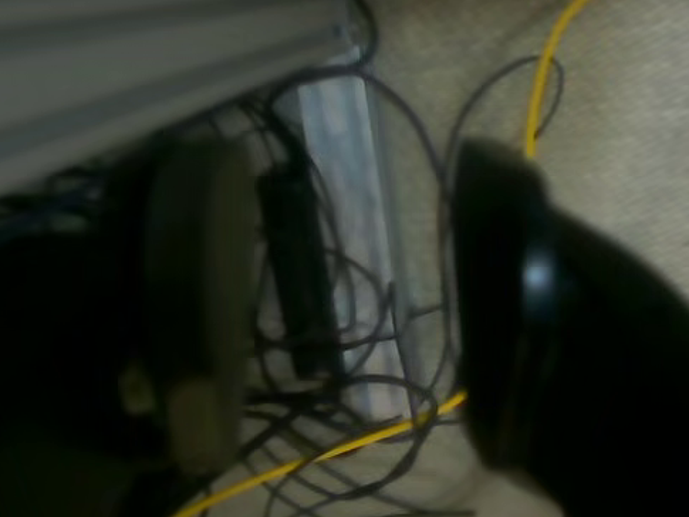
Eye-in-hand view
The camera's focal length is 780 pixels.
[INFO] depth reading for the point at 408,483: 87 centimetres
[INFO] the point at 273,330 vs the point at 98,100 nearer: the point at 98,100
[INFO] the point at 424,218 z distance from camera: 75 centimetres
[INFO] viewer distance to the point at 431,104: 71 centimetres
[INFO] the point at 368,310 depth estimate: 77 centimetres
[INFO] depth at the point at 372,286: 76 centimetres
